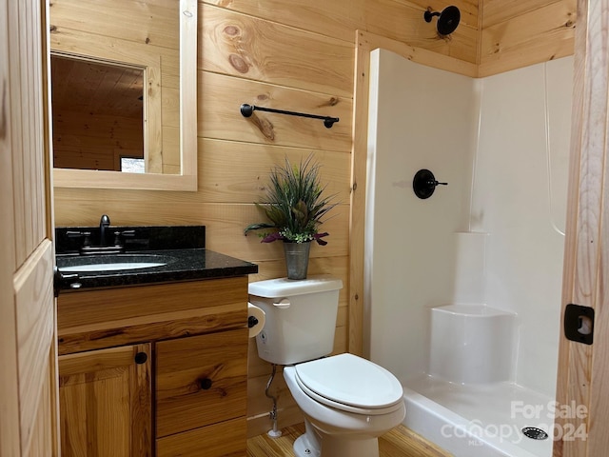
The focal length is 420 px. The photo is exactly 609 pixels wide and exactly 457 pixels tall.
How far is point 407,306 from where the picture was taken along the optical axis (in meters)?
2.31

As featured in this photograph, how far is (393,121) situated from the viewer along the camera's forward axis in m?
2.18

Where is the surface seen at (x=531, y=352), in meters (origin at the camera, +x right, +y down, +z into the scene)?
(1.22, 0.67, 2.25)

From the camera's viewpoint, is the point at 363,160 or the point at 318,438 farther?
the point at 363,160

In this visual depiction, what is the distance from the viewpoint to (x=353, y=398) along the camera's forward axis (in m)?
1.40

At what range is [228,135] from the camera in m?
1.79

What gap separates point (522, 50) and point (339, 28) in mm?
1075

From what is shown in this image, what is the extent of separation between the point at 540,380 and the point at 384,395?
1.25 meters

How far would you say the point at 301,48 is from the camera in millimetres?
1941

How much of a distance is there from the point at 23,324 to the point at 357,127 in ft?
6.18

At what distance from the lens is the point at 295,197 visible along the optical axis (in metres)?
1.83

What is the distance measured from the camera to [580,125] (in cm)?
69

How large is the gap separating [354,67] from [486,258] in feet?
4.44

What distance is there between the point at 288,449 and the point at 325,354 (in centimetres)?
44

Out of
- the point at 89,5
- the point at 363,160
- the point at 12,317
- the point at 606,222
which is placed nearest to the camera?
the point at 12,317

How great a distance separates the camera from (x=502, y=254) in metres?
2.40

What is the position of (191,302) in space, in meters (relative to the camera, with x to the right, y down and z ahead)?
(-0.33, 0.21, 1.21)

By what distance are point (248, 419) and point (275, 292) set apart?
66 centimetres

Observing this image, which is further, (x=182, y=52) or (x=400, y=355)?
(x=400, y=355)

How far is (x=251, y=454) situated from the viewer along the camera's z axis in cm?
178

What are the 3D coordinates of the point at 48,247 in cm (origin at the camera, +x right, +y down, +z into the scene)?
(-42, 3, 68)

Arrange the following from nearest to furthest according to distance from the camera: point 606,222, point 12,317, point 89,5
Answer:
point 12,317 < point 606,222 < point 89,5

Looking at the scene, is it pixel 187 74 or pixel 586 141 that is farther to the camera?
pixel 187 74
